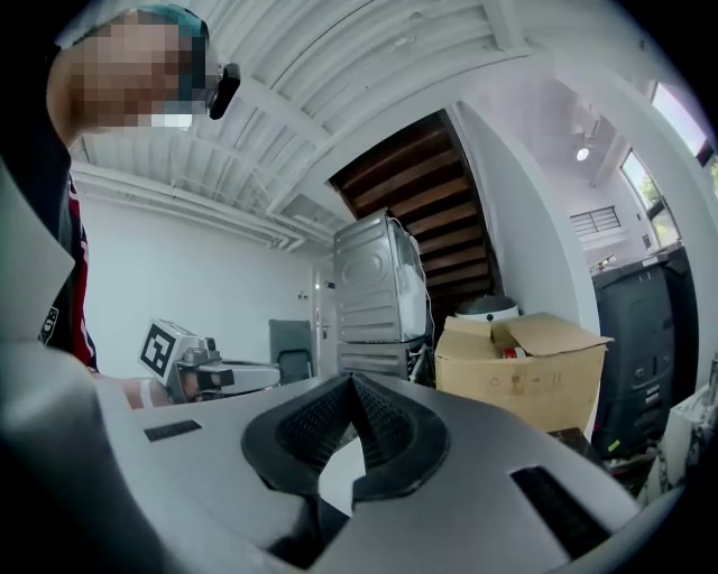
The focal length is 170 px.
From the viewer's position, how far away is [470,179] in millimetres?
1230

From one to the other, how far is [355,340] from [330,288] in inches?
76.03

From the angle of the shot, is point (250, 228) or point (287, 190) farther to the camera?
point (250, 228)

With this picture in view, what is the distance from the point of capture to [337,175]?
1622 millimetres

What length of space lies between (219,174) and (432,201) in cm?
224.9

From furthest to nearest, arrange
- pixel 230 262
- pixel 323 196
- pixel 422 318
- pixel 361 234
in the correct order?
pixel 230 262 → pixel 323 196 → pixel 361 234 → pixel 422 318

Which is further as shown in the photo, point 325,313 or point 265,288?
point 325,313

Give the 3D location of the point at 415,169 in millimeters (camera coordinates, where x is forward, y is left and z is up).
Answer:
(1378, -540, 1099)

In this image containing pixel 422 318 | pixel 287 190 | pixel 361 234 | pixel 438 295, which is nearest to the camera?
pixel 422 318

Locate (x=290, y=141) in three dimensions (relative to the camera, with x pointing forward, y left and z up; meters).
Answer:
(1.206, 0.626, 1.313)

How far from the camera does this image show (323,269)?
2896 mm

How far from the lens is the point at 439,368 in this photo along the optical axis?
0.502 meters

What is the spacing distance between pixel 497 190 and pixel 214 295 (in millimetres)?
2947

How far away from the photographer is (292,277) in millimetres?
2458

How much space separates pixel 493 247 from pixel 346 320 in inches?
84.36

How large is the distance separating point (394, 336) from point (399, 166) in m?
1.509

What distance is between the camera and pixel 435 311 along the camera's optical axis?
2333 mm

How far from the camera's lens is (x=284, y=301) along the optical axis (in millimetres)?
2264

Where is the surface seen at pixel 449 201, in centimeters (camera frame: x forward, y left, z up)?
(148.3, -91.2, 85.1)

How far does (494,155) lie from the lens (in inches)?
30.43

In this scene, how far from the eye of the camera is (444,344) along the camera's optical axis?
2.182 ft

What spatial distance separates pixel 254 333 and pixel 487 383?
2200 millimetres

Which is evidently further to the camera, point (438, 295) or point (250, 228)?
point (438, 295)
